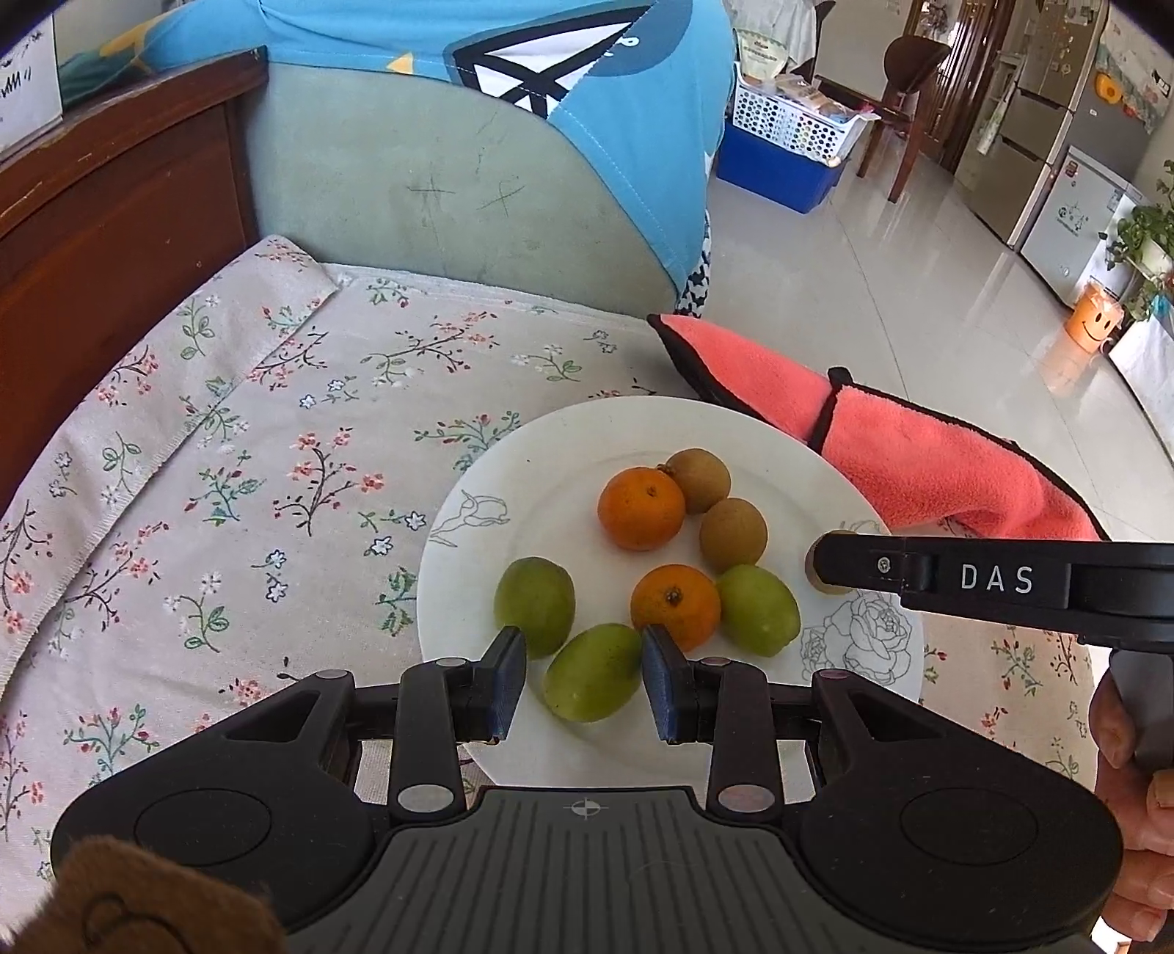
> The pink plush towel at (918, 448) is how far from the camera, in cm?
25.0 centimetres
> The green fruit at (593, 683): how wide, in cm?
3.8 centimetres
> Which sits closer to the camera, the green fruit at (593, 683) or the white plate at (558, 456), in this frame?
the green fruit
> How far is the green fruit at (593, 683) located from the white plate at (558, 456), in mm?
109 millimetres
